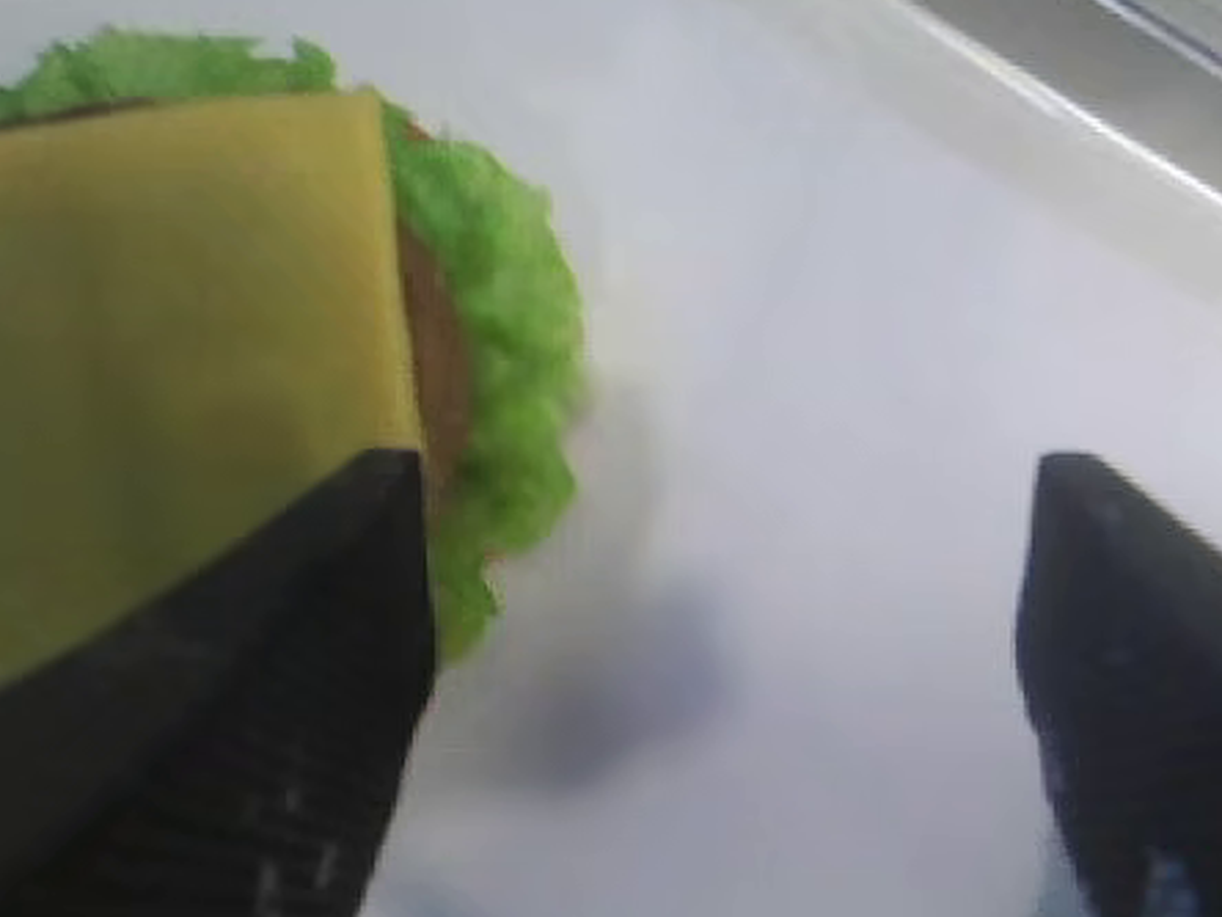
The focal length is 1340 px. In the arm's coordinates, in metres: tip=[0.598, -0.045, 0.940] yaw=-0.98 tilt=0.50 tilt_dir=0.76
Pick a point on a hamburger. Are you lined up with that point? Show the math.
Hamburger: at (491, 296)
Going straight down, the gripper lands at: (779, 494)
Gap right in the image ≈ -0.044 m
Gap up in the image ≈ 0.031 m
Image right, in the arm's axes = (cos(yaw), sin(yaw)) = (cos(-0.98), sin(-0.98)) = (0.557, -0.830)
Image up, in the arm's axes = (-sin(yaw), cos(yaw)) = (0.830, 0.557)
Move = gap right × image right + gap up × image up = -0.044 × (0.557, -0.830) + 0.031 × (0.830, 0.557) = (0.001, 0.054) m
New position = tip + move = (0.598, -0.045) + (0.001, 0.054) = (0.599, 0.009) m
Distance to move = √(0.001² + 0.054²) = 0.054 m
Lined up (within 0.02 m)? 0.054 ≥ 0.02, so no
